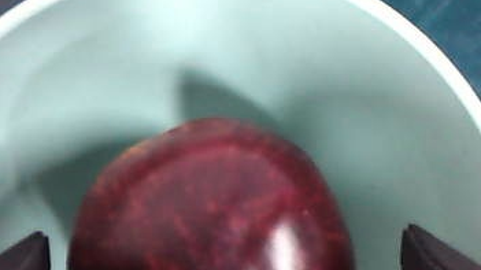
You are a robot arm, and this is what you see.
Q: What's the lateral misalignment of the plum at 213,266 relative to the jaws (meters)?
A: 0.004 to the left
